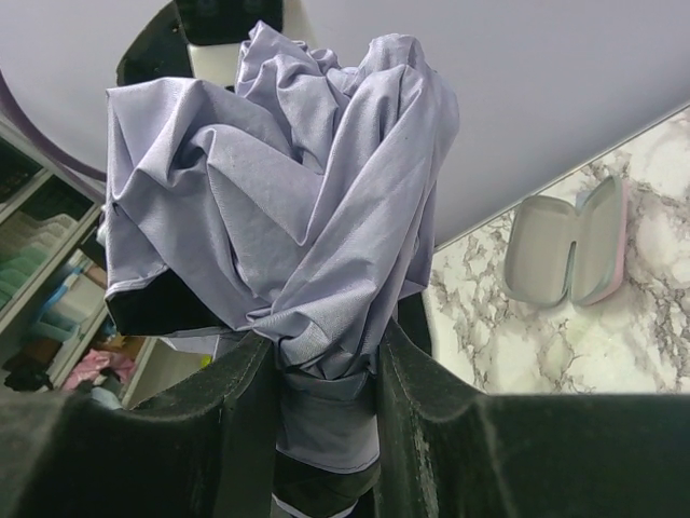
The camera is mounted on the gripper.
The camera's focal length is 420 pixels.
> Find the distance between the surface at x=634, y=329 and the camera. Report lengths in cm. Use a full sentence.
The surface at x=634, y=329 has a depth from the camera of 45.7cm.
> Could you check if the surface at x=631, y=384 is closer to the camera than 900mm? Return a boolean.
True
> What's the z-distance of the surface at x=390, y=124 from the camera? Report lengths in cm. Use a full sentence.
Measured from the camera, the surface at x=390, y=124 is 11.1cm away.
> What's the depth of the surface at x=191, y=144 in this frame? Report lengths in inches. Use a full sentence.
The distance between the lens and the surface at x=191, y=144 is 4.4in.
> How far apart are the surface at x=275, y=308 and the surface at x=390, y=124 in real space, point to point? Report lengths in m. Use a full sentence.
The surface at x=390, y=124 lies at a distance from the surface at x=275, y=308 of about 0.057m.
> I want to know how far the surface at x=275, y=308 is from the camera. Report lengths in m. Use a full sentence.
The surface at x=275, y=308 sits 0.110m from the camera.
